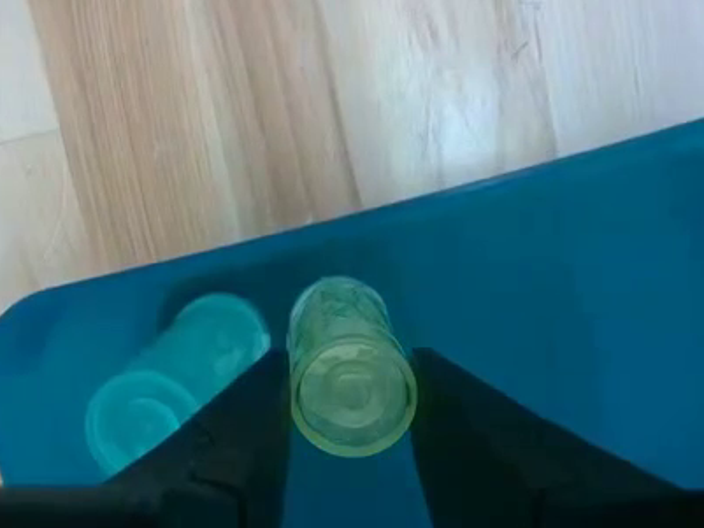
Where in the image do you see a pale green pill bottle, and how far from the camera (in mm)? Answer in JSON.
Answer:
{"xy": [350, 376], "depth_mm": 96}

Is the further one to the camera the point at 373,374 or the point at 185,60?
the point at 185,60

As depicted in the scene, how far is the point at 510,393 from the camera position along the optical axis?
16.5cm

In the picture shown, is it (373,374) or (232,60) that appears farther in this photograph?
(232,60)

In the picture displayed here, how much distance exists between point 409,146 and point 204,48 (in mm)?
61

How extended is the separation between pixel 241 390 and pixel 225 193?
0.269ft

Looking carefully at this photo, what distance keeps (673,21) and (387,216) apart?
0.088 metres

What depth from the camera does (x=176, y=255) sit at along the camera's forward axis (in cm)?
15.7

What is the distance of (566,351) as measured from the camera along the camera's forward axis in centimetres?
16.4

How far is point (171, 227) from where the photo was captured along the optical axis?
0.156m

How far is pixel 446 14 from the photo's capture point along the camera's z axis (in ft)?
0.500

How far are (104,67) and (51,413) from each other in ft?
0.330

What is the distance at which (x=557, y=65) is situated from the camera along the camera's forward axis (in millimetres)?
155

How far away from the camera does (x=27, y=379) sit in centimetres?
15.9

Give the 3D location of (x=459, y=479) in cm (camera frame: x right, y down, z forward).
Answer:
(1.5, 3.0, 8.2)

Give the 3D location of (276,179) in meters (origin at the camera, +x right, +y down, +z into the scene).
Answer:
(-0.021, -0.023, 0.155)

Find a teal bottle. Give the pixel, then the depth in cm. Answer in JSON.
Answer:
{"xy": [172, 399], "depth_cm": 9.7}

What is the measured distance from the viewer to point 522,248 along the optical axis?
0.160 metres
